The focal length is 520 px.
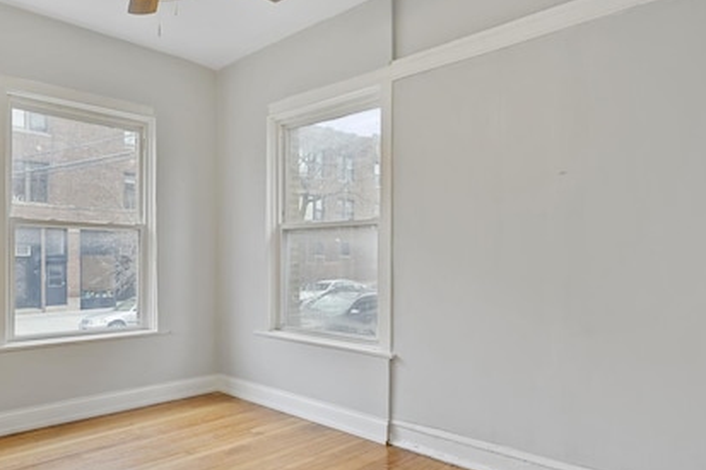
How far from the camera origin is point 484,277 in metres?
2.98

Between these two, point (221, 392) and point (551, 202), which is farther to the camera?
point (221, 392)

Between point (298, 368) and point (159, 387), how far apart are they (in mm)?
1169

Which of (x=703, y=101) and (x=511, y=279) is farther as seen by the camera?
(x=511, y=279)

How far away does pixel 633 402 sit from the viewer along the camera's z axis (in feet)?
8.29

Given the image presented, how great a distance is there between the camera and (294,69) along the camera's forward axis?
12.9 feet

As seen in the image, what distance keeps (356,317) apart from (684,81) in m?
2.20

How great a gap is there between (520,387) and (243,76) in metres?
3.15

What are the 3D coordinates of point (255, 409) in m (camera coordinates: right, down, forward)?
(-0.76, 1.35, 3.89)

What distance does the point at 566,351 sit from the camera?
2709mm

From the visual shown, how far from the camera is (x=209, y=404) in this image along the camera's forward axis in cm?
397

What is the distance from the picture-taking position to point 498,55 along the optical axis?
2.96m

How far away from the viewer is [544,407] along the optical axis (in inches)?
109

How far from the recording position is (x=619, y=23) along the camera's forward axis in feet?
8.55

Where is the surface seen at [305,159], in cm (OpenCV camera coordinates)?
(-39, -58, 399)

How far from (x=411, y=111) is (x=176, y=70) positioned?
7.01ft

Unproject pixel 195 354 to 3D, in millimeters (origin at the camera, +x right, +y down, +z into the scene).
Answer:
(-1358, 1028, 4261)

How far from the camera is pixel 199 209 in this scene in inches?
171

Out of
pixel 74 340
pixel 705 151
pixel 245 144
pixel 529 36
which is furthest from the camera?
pixel 245 144

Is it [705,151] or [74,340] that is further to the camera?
[74,340]

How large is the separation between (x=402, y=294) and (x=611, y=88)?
154 cm

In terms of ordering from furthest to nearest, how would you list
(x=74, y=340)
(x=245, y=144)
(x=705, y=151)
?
(x=245, y=144) > (x=74, y=340) > (x=705, y=151)

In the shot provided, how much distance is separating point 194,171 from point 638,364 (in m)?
3.39
